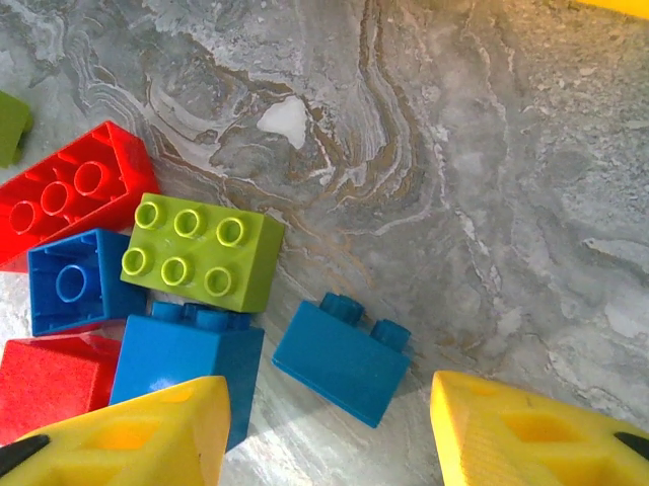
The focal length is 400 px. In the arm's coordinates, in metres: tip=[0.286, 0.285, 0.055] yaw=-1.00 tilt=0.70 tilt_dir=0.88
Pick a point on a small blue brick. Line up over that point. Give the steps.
Small blue brick: at (340, 359)
Spot straight below the gripper: (336, 389)
Error right in the image ≈ 0.002 m
Error up in the image ≈ 0.007 m
Image right, in the arm's axes = (cos(yaw), sin(yaw)) = (cos(-1.00), sin(-1.00)) = (0.540, -0.841)
Image up, in the arm's axes = (-sin(yaw), cos(yaw)) = (0.841, 0.540)
Move = error right × image right + error up × image up = 0.002 × (0.540, -0.841) + 0.007 × (0.841, 0.540) = (0.007, 0.002) m
Goal = tip + move = (0.286, 0.285) + (0.007, 0.002) = (0.293, 0.287) m
Distance to move = √(0.007² + 0.002²) = 0.007 m
Lined up already (within 0.02 m)? 0.007 < 0.02, so yes
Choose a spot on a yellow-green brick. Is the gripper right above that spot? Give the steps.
Yellow-green brick: at (204, 251)
Spot straight below the gripper: (336, 389)
Error right in the image ≈ -0.044 m
Error up in the image ≈ 0.040 m
Image right, in the arm's axes = (cos(yaw), sin(yaw)) = (cos(-1.00), sin(-1.00)) = (0.540, -0.841)
Image up, in the arm's axes = (-sin(yaw), cos(yaw)) = (0.841, 0.540)
Move = error right × image right + error up × image up = -0.044 × (0.540, -0.841) + 0.040 × (0.841, 0.540) = (0.010, 0.059) m
Goal = tip + move = (0.286, 0.285) + (0.010, 0.059) = (0.296, 0.344) m
Distance to move = √(0.010² + 0.059²) = 0.060 m
Lined up (within 0.02 m)? 0.060 ≥ 0.02, so no
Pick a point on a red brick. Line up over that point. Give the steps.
Red brick: at (71, 186)
Spot straight below the gripper: (336, 389)
Error right in the image ≈ -0.102 m
Error up in the image ≈ 0.069 m
Image right, in the arm's axes = (cos(yaw), sin(yaw)) = (cos(-1.00), sin(-1.00)) = (0.540, -0.841)
Image up, in the arm's axes = (-sin(yaw), cos(yaw)) = (0.841, 0.540)
Move = error right × image right + error up × image up = -0.102 × (0.540, -0.841) + 0.069 × (0.841, 0.540) = (0.003, 0.123) m
Goal = tip + move = (0.286, 0.285) + (0.003, 0.123) = (0.289, 0.408) m
Distance to move = √(0.003² + 0.123²) = 0.123 m
Lined up already (within 0.02 m)? 0.123 ≥ 0.02, so no
